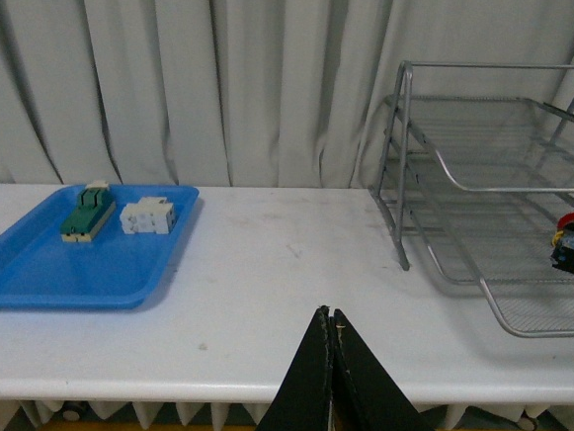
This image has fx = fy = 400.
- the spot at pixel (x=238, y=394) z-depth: 384 millimetres
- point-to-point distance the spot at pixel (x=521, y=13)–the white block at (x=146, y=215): 677 millimetres
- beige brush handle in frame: False
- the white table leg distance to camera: White table leg not visible
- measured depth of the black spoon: No black spoon visible
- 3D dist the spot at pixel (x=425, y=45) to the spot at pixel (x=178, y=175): 503 millimetres
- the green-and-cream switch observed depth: 644 millimetres
